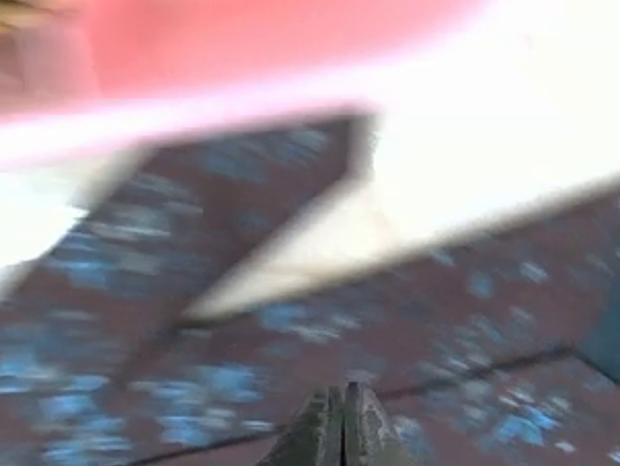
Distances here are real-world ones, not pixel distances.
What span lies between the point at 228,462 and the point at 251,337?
0.035 meters

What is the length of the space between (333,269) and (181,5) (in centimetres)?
6.6

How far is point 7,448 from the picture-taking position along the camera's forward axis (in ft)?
0.661

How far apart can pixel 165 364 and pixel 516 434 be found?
0.091m

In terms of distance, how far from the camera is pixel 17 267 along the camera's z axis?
0.615ft

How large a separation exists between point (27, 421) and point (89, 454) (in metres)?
0.017

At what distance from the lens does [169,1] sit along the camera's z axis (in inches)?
6.63

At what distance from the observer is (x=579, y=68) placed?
0.579ft

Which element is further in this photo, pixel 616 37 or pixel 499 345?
pixel 499 345

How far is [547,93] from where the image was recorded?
17.8 centimetres

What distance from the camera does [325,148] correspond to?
0.590 ft

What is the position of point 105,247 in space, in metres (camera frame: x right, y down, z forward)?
(-0.046, 0.004, 0.186)

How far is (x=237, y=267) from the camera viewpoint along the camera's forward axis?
188mm

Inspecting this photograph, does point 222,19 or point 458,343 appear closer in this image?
point 222,19

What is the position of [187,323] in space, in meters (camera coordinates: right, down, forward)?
(-0.029, 0.022, 0.192)

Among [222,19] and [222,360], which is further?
[222,360]

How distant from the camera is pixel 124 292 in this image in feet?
0.621

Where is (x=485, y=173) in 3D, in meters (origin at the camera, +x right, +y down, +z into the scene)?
(0.040, -0.013, 0.184)

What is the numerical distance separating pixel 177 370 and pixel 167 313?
0.048ft

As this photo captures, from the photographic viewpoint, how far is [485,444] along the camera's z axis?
0.671ft

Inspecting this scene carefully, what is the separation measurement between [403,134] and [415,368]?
2.28 inches
